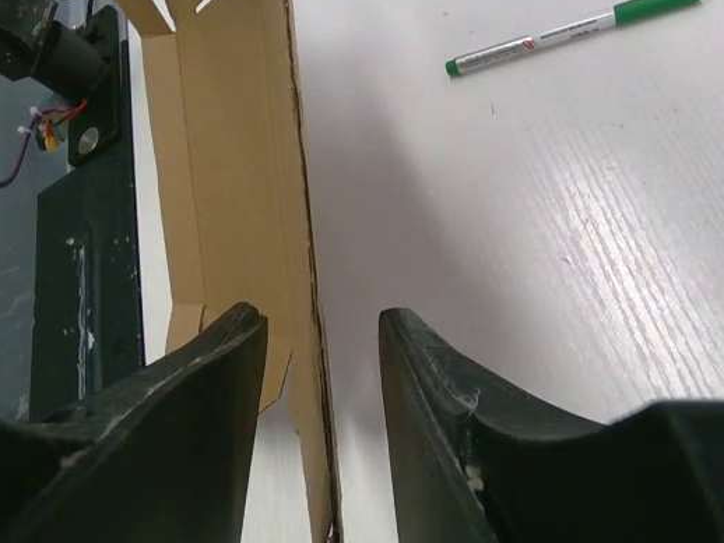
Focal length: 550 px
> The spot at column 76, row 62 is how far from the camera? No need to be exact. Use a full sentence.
The range from the camera to the spot at column 76, row 62 is 51cm.
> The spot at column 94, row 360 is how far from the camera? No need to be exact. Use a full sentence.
The range from the camera to the spot at column 94, row 360 is 44cm.
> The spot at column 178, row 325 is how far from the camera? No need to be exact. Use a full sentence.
The range from the camera to the spot at column 178, row 325 is 37cm.
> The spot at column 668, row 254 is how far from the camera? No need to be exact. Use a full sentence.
The range from the camera to the spot at column 668, row 254 is 27cm.
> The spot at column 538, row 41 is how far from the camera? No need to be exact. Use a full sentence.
The range from the camera to the spot at column 538, row 41 is 33cm.
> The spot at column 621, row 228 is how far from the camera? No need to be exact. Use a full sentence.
The range from the camera to the spot at column 621, row 228 is 29cm.
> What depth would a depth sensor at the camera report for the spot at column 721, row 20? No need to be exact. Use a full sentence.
From the viewpoint of this photo, the spot at column 721, row 20 is 29cm away.
